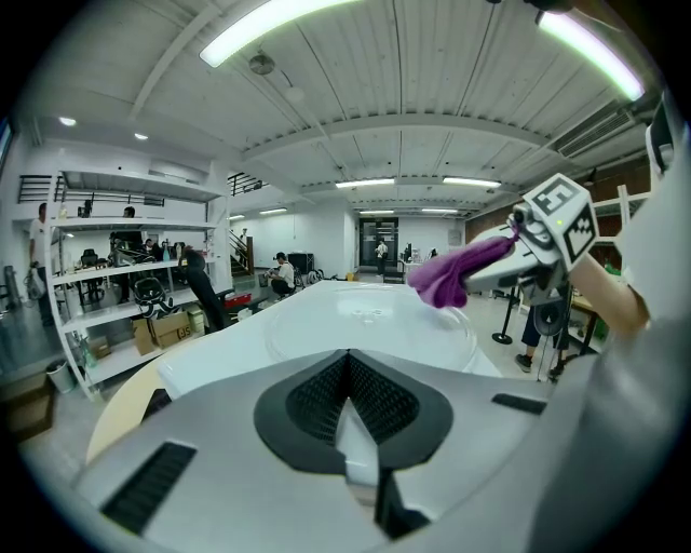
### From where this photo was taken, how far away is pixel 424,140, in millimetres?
Estimated at 2083mm.

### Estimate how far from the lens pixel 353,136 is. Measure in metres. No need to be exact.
About 2.16m.

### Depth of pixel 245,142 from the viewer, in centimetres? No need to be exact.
202cm.

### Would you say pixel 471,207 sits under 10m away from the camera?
yes

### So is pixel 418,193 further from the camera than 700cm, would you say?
no

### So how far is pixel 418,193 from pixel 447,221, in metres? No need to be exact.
About 1.48m.

